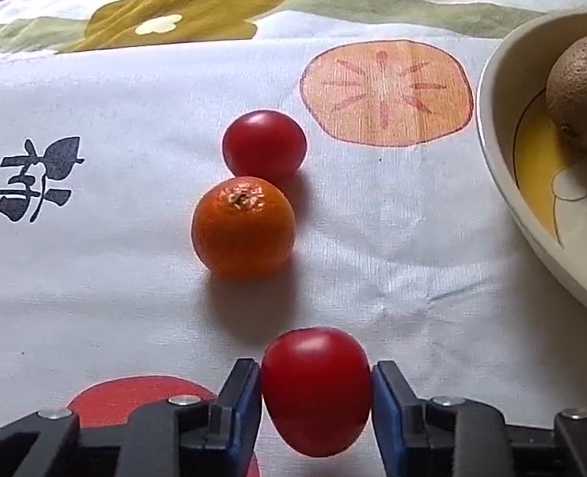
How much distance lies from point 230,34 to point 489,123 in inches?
17.60

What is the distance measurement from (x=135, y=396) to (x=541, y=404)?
134 mm

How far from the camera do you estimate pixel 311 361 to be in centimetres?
13.3

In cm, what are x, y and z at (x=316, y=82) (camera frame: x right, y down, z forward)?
(1.1, -7.5, 28.0)

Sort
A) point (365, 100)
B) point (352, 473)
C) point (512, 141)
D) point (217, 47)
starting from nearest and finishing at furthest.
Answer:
point (352, 473) < point (512, 141) < point (365, 100) < point (217, 47)

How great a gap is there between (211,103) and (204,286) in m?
0.103

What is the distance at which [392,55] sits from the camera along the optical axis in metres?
0.291

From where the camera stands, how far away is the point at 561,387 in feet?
0.590

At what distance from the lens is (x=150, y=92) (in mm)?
286

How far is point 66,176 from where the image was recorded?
0.256 metres

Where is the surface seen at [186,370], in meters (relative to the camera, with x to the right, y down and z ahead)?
(-0.036, 0.045, 0.196)

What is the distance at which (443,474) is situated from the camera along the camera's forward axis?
0.096 metres

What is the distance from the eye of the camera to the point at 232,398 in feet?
0.378

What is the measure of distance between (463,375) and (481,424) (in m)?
0.102

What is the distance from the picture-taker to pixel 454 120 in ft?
0.848

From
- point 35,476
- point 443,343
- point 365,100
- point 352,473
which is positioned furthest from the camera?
point 365,100

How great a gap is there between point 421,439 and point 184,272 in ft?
0.453

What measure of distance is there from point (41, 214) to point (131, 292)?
0.064m

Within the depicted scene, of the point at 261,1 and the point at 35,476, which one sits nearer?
the point at 35,476

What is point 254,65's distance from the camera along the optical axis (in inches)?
11.50

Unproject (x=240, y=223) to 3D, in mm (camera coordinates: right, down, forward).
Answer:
(-18, -5, 199)

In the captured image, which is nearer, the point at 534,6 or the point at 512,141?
the point at 512,141

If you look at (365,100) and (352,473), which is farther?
(365,100)
